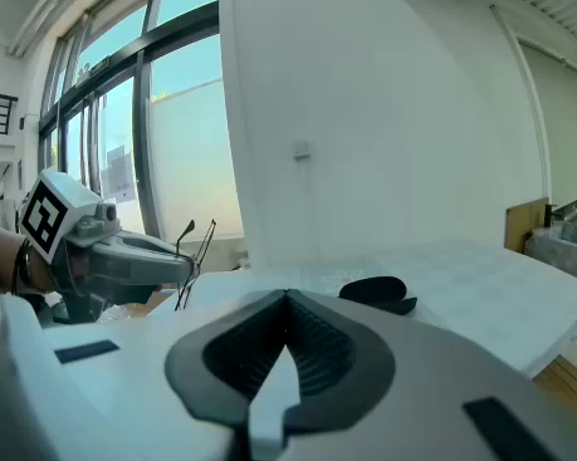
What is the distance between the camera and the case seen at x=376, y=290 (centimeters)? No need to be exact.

From the lens, the case seen at x=376, y=290 is about 46 cm away.

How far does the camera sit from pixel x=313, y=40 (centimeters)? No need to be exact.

From where the picture was taken, pixel x=313, y=40 is about 73 cm away.

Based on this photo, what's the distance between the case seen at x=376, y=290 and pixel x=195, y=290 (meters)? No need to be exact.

The real-world distance between the case seen at x=376, y=290 and pixel x=195, y=290 is approximately 0.60 m.

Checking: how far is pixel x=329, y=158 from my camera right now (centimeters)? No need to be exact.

Pixel x=329, y=158 sits 89 cm from the camera.

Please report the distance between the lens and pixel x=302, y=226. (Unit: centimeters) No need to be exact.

From the viewpoint of this photo, pixel x=302, y=226 is 99 cm away.

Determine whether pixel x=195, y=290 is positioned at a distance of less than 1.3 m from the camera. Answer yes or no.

yes

